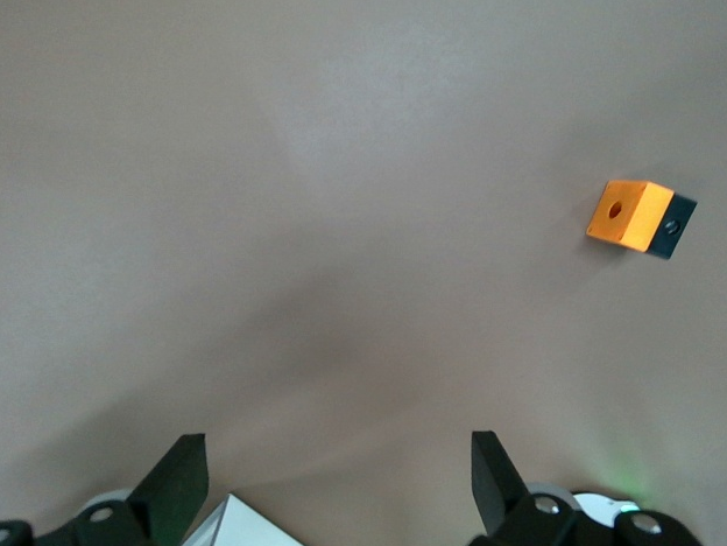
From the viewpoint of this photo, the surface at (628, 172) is 0.550 m away.
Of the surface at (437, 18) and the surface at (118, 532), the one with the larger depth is the surface at (437, 18).
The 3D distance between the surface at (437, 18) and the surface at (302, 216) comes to 0.269 m.
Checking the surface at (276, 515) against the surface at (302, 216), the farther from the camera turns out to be the surface at (276, 515).
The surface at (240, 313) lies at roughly 0.563 m from the camera.
